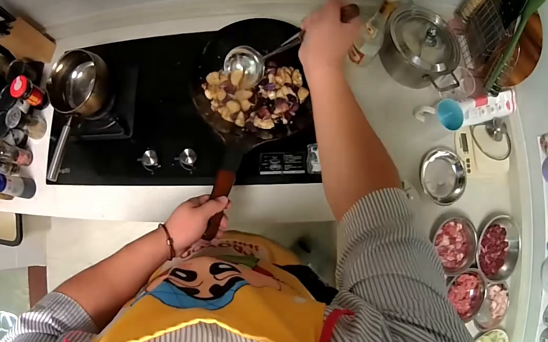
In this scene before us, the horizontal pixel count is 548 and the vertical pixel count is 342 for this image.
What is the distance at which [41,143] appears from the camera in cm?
77.9

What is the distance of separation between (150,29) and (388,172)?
2.513ft

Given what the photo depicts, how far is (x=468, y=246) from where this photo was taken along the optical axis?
0.764 meters

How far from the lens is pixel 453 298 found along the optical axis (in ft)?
2.418

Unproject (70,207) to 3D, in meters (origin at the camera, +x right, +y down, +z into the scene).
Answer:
(-0.555, 0.108, 0.756)

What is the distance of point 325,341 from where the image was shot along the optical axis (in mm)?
230

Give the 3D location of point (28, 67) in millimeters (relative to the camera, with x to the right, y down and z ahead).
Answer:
(-781, -331, 776)

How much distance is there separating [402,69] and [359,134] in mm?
532

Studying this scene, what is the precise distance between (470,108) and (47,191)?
1.231 meters

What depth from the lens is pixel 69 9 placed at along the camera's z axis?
86.8 cm

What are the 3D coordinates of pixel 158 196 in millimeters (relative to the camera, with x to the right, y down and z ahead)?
(-279, 65, 747)

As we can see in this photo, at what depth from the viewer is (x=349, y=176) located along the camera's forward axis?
1.380 ft

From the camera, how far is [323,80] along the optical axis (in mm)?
436

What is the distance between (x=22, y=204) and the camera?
0.785 m

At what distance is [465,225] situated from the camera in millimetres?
771
